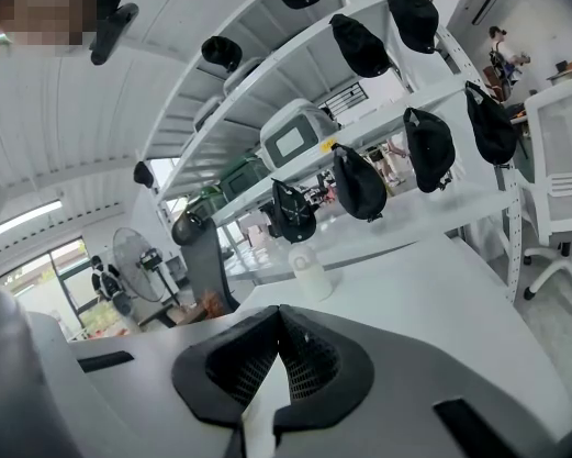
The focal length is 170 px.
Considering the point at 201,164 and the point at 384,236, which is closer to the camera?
the point at 384,236

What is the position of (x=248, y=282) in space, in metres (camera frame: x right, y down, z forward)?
(-0.222, 0.325, 0.954)

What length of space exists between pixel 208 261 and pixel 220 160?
2.667 ft

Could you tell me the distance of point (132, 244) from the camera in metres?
2.937

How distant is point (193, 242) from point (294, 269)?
0.735 m

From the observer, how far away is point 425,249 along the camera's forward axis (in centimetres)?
33.6

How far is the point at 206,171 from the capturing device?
1.226 metres

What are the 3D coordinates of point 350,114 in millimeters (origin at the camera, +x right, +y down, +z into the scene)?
(1982, -3418, 4239)

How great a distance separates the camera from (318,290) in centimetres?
37.6

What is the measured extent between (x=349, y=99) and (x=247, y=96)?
534.8cm

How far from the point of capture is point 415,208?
0.648 m

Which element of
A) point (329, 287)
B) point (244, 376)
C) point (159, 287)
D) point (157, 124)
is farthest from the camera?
point (159, 287)

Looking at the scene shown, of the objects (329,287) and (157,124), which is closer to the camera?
(329,287)

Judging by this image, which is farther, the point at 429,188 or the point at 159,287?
the point at 159,287

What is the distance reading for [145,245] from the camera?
3.164 m

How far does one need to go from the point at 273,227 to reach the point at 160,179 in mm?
4170

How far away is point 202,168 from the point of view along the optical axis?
1.123m

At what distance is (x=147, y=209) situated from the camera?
140.37 inches

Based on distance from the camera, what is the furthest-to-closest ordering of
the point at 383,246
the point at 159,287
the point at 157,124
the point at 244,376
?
the point at 159,287, the point at 157,124, the point at 383,246, the point at 244,376

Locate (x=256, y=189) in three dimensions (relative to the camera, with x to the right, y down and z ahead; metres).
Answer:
(-0.129, -0.173, 0.703)

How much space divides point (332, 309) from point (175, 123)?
1502 millimetres

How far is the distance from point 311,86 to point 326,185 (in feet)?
12.418

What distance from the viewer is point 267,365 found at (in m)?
0.088
